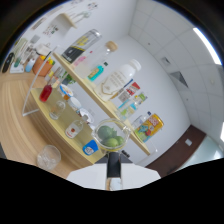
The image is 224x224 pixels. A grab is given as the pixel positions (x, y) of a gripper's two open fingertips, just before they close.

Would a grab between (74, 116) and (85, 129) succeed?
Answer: Yes

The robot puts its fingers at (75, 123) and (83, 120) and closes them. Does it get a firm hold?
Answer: Yes

